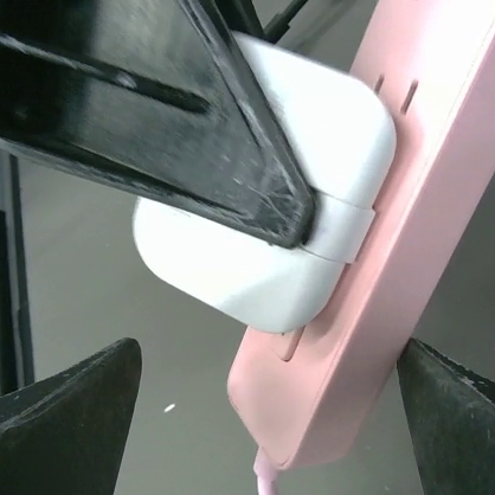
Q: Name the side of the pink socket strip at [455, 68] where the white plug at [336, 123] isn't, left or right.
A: right
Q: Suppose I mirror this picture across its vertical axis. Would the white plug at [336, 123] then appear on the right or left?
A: left
